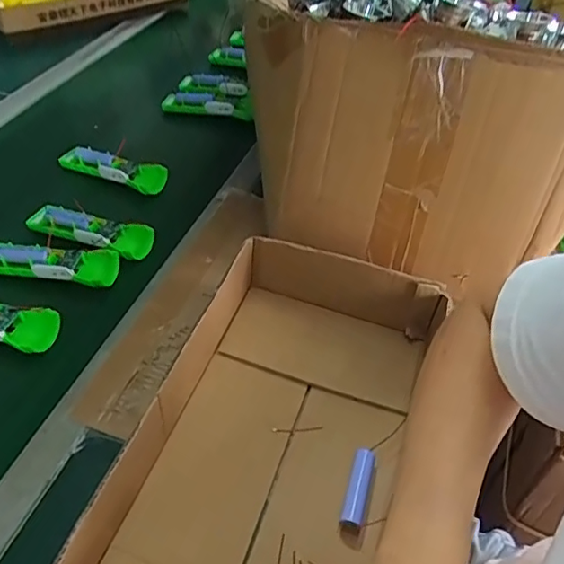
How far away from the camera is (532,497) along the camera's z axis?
2.995ft

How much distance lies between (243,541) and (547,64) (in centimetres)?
46.5

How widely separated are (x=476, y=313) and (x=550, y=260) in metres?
0.059

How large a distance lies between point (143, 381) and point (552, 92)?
48.5 cm

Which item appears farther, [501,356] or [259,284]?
[259,284]

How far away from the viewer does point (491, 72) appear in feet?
1.676

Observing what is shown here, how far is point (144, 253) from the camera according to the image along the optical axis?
667 mm

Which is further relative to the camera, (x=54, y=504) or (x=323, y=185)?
(x=323, y=185)

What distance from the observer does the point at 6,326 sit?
56.0 cm

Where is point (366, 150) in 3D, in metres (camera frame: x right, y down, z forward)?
(0.081, -0.125, 0.532)

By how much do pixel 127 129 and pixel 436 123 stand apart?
3.239 feet

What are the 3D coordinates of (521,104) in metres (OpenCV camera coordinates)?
(0.249, -0.185, 0.581)

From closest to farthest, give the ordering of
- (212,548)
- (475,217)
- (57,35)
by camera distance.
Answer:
(212,548) < (475,217) < (57,35)

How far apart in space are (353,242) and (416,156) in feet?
0.373

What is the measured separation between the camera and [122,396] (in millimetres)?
528

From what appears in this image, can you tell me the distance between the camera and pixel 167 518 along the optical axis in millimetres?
437

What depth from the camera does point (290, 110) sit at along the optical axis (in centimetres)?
53.4

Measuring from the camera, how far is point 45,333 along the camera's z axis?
559 millimetres

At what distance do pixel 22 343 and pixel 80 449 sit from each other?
0.129m

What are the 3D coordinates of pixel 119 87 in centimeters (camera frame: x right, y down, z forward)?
(-35.5, -42.5, 122.3)

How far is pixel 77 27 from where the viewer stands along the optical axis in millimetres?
1012

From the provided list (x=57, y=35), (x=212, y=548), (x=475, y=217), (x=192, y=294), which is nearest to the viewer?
(x=212, y=548)

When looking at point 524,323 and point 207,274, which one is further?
point 207,274
